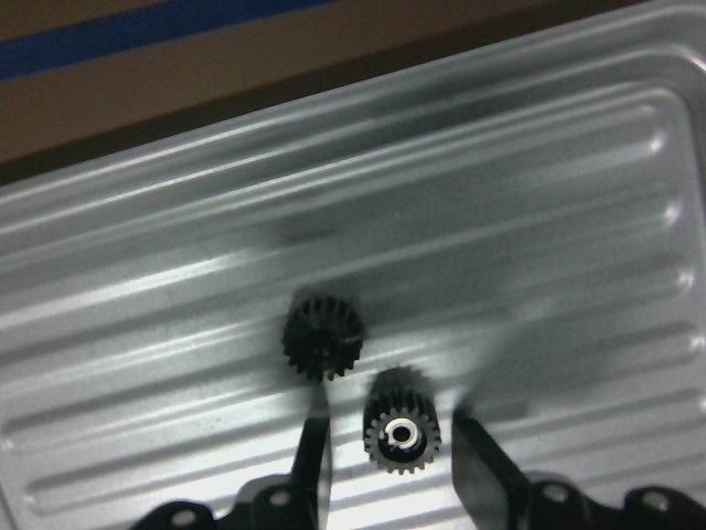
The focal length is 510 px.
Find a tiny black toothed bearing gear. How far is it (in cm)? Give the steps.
Location: (322, 339)
Edges: (322, 296), (322, 377)
Size in pixels = 377 - 296 = 81 px
True size ≈ 2.1 cm
Depth = focal length × true size / size in pixels = 510 × 2.1 / 81 = 13.2 cm
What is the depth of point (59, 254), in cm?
14.5
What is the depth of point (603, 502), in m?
0.151
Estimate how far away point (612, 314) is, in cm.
14.3
